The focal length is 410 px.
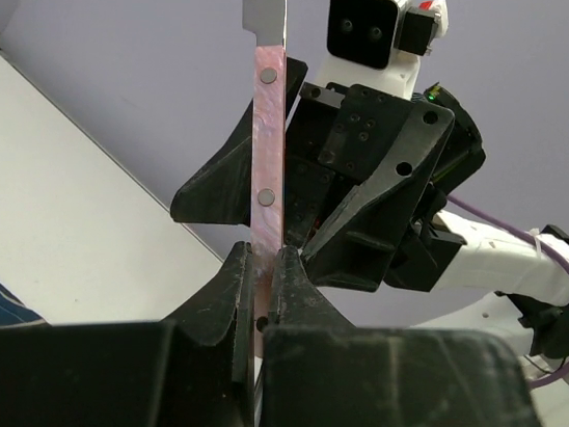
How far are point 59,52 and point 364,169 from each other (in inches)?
28.82

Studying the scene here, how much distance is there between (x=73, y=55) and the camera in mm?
727

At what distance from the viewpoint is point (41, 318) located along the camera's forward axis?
393 mm

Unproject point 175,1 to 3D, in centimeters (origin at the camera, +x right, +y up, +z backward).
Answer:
(-18.4, 35.8, -67.8)

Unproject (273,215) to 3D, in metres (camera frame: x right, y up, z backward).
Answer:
(-0.004, -0.001, -0.143)

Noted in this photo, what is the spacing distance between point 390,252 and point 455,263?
177mm

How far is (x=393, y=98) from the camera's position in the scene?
224 millimetres

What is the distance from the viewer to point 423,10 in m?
0.23

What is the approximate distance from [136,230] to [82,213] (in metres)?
0.09

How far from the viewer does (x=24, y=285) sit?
0.41 meters

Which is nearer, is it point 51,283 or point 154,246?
point 51,283

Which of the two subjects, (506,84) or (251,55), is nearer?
(506,84)

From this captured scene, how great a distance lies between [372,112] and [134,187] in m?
0.56

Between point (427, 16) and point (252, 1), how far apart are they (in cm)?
12.0

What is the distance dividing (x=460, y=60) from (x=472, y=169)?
0.38m

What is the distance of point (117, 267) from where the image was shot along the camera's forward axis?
525 mm

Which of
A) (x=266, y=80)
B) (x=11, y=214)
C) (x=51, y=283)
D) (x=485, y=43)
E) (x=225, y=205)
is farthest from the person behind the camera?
(x=485, y=43)

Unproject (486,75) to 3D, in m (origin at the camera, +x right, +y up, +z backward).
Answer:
(0.308, 0.211, -0.612)

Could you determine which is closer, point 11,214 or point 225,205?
point 225,205

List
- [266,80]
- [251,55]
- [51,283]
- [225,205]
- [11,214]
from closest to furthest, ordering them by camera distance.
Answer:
1. [266,80]
2. [225,205]
3. [51,283]
4. [11,214]
5. [251,55]

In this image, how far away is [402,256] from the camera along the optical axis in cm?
31.6

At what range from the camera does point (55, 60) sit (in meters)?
0.73

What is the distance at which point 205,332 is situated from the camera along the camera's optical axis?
7.2 centimetres
